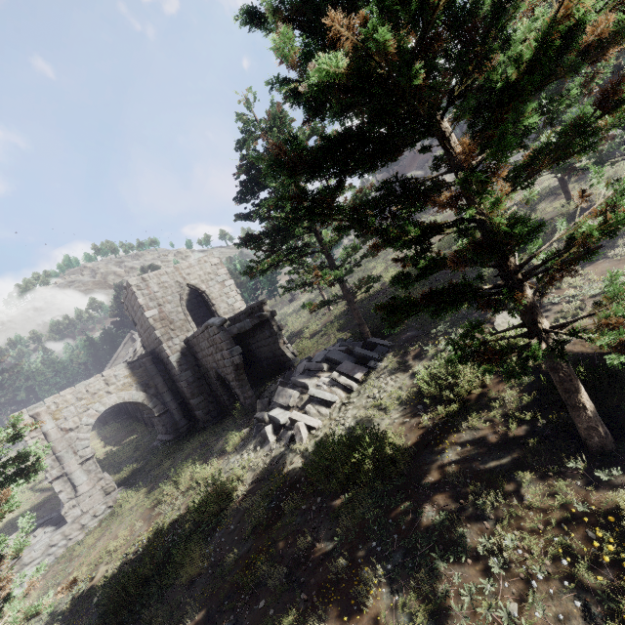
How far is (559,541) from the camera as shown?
403 cm

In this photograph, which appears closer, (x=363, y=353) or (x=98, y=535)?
(x=363, y=353)

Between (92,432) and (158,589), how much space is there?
3082 centimetres

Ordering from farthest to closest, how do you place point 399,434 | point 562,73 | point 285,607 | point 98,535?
point 98,535, point 399,434, point 285,607, point 562,73

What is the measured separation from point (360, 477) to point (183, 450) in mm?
12873

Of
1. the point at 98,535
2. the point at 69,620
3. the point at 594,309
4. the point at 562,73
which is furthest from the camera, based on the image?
the point at 98,535

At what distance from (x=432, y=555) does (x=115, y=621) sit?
9036 millimetres

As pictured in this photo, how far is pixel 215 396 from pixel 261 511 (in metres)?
12.2

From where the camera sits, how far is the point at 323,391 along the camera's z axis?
1091 centimetres

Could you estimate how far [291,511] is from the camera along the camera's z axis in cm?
725

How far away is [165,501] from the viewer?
1311 centimetres

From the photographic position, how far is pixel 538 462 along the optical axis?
5.03 m

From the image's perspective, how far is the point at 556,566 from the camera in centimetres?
383

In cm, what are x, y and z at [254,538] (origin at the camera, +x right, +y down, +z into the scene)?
(-134, 521, 720)

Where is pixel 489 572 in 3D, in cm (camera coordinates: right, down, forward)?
(233, 342, 410)

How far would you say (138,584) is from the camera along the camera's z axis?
851cm

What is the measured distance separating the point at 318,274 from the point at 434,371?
4902 millimetres

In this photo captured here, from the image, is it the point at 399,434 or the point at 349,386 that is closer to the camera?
the point at 399,434

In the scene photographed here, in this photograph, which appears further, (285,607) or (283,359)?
(283,359)

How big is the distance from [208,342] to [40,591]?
1173cm

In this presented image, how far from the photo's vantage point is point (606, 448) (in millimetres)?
4562

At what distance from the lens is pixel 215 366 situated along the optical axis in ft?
55.1

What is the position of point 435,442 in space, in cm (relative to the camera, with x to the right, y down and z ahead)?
(258, 274, 658)
